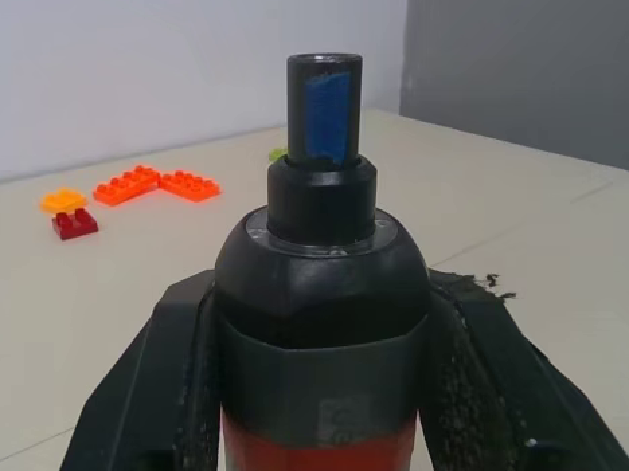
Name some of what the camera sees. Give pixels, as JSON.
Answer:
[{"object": "red band", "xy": [320, 460]}]

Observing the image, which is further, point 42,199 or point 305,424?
point 42,199

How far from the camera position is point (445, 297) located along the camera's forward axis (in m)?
0.079

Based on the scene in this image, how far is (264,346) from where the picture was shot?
0.073m

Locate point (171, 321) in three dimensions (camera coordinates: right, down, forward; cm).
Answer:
(-2.0, 1.2, 7.3)

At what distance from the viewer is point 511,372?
0.067m

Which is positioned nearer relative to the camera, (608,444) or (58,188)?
(608,444)

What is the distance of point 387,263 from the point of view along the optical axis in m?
0.074

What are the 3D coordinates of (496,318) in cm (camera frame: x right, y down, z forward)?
(2.4, 1.1, 7.4)

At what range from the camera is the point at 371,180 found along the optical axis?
0.076 meters

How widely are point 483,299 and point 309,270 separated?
0.084ft

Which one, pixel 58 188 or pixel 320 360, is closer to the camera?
pixel 320 360

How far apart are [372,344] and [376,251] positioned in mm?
13

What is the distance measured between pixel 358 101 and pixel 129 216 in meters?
0.434

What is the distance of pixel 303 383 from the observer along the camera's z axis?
0.074m

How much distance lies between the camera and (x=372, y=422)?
0.078m

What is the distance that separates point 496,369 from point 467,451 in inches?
0.53

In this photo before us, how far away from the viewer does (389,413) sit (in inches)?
3.13
